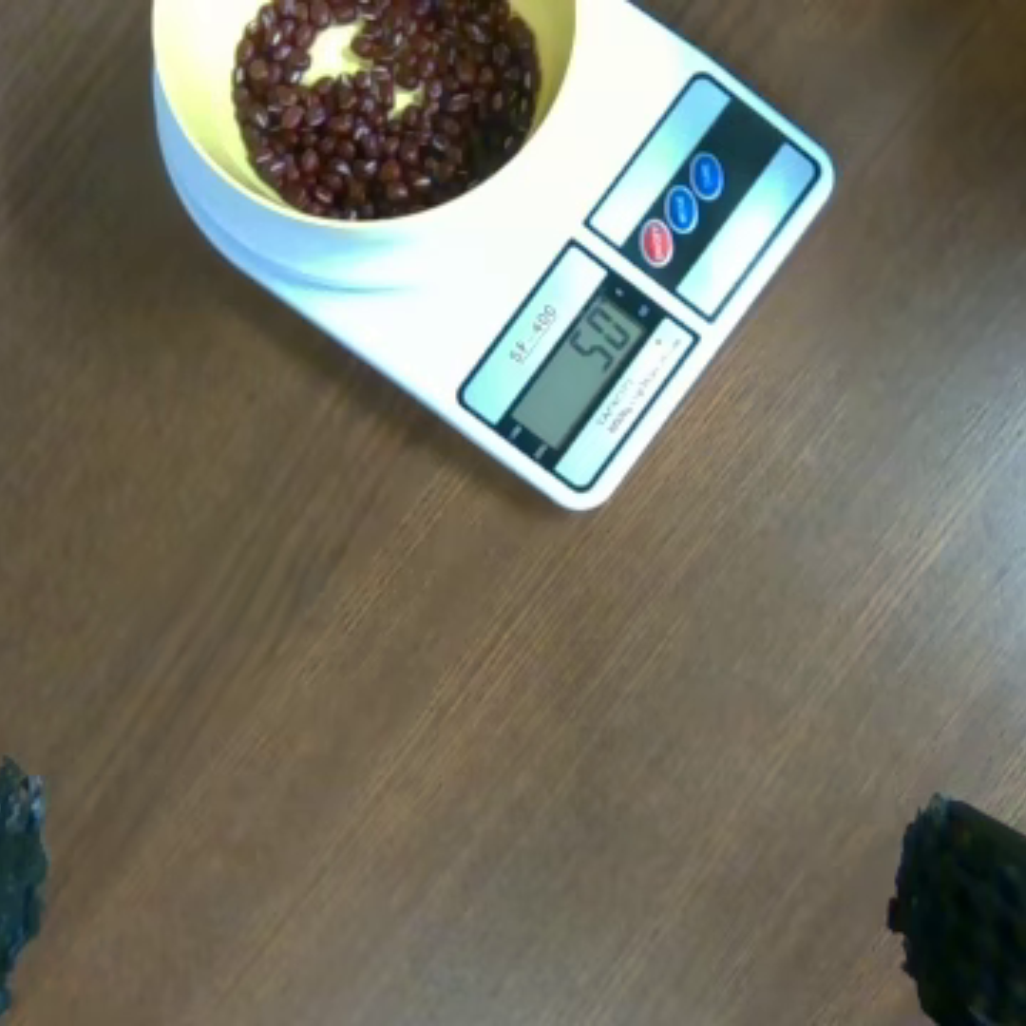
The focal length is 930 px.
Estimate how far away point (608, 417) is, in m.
0.31
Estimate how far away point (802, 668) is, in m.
0.32
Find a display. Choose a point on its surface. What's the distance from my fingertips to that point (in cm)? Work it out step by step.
Where the fingertips would meet: pixel (476, 842), depth ≈ 9.5 cm
Display: pixel (594, 351), depth ≈ 31.2 cm
Ahead = object depth − fingertip depth = 31.2 − 9.5 = 21.7 cm
Right of the fingertips ≈ 3.7 cm
Down from the fingertips ≈ -8.9 cm
Distance = √(ahead² + right² + down²) = √(21.7² + 3.7² + (-8.9)²) = 23.7 cm
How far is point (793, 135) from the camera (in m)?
0.32
